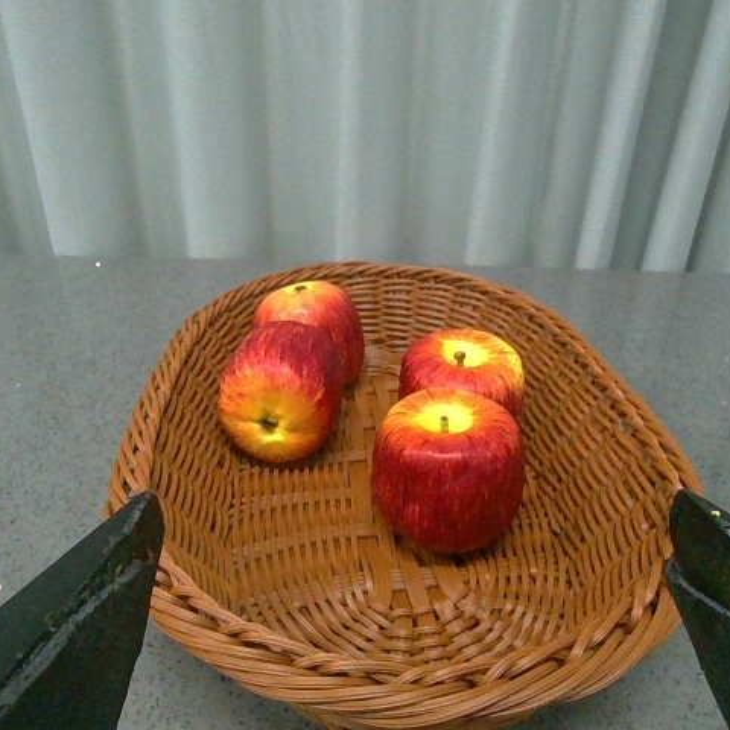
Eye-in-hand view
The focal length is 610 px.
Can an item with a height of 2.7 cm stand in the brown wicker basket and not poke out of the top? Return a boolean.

true

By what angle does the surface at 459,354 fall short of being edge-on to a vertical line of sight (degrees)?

80 deg

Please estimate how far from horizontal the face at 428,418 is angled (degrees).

10 deg

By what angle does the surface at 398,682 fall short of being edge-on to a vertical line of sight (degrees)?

66 deg

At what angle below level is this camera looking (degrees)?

28 deg

